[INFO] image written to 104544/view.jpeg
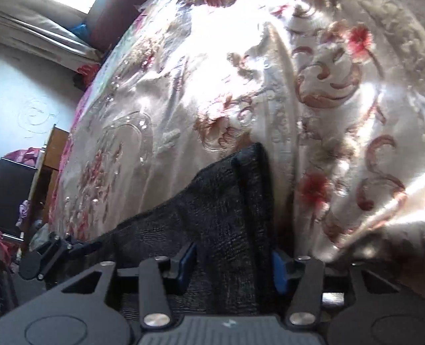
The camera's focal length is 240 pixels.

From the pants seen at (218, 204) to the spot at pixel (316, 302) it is 0.105 m.
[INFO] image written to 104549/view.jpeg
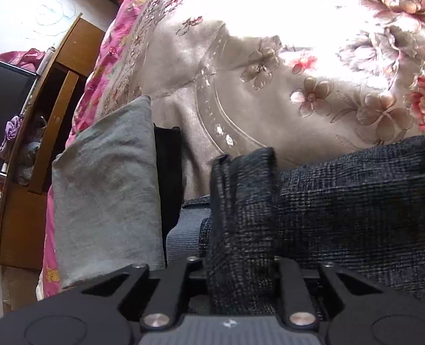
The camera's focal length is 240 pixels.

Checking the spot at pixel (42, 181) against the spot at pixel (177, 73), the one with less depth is the spot at pixel (177, 73).
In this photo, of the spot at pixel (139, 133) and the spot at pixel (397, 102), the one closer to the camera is the spot at pixel (397, 102).
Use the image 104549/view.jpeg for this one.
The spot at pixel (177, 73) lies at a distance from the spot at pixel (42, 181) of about 0.930 m.
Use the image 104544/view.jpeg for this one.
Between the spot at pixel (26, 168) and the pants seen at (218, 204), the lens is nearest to the pants seen at (218, 204).
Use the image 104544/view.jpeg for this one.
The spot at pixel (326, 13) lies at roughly 0.129 m from the camera.
